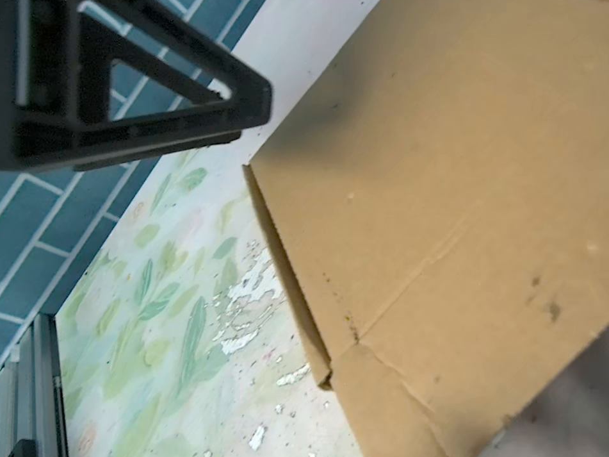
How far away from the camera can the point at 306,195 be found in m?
0.20

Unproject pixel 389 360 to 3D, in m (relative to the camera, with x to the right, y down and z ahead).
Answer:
(0.026, 0.038, 0.128)

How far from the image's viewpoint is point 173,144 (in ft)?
0.53

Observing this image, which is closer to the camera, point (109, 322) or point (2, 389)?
point (109, 322)

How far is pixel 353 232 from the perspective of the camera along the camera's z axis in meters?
0.17

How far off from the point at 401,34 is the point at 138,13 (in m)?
0.11

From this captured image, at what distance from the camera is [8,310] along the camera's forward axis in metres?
0.62

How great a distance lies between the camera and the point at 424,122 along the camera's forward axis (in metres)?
0.16

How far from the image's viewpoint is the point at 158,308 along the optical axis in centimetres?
39.9

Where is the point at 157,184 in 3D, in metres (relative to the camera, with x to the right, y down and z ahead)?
(-0.154, -0.043, 0.544)

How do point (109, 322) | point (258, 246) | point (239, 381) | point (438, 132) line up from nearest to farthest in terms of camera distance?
point (438, 132) → point (239, 381) → point (258, 246) → point (109, 322)

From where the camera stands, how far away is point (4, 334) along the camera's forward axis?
0.63 m

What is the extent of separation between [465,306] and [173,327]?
287 mm

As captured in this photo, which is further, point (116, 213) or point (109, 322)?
point (116, 213)

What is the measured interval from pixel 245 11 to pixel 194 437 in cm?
51.7

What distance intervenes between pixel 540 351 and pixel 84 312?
1.688 feet

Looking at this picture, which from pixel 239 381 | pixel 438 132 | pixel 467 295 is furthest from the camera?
pixel 239 381

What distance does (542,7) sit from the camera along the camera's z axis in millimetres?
145

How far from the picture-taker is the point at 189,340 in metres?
0.34

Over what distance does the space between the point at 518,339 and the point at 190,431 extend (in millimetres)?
238

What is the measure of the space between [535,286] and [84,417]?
0.41 metres

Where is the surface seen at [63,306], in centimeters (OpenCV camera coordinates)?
(-26.6, 8.7, 58.4)

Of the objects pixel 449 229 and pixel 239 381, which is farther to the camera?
pixel 239 381
